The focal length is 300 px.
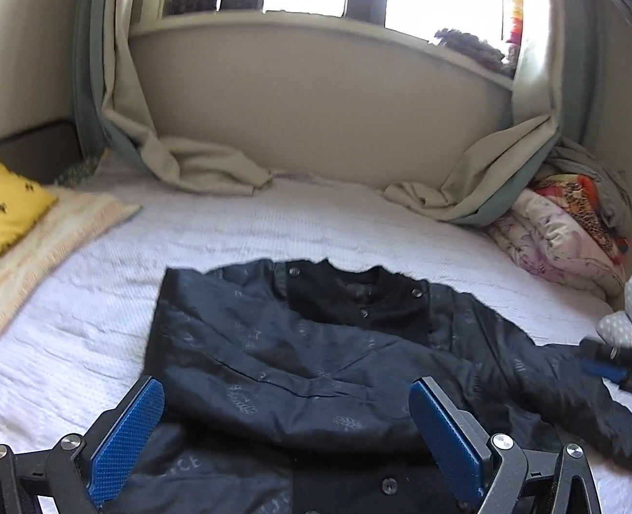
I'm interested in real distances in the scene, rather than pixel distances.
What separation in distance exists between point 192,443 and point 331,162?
2.864 feet

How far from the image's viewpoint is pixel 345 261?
0.54 m

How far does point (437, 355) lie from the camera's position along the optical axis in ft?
1.01

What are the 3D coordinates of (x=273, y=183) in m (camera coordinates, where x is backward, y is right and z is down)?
(-0.840, -0.118, -0.215)

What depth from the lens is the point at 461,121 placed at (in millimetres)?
844

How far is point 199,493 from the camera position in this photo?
149mm

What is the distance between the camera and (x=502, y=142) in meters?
0.76

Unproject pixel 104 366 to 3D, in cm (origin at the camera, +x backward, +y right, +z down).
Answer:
(-26.0, -24.0, 12.0)

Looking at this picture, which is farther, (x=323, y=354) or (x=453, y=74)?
(x=453, y=74)

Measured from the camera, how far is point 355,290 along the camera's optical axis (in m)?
0.45

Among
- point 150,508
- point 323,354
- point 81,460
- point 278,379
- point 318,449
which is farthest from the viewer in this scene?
point 323,354

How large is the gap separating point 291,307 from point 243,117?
27.37 inches

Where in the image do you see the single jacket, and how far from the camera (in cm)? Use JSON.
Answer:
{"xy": [317, 401], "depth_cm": 23.5}

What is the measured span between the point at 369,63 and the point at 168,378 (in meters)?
0.93

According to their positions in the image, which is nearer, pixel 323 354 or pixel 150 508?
pixel 150 508

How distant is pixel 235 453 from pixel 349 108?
2.962 feet

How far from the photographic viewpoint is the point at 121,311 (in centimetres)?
34.0

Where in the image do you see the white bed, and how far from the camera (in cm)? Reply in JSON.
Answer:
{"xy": [98, 304], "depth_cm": 33.9}

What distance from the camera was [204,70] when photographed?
2.410ft
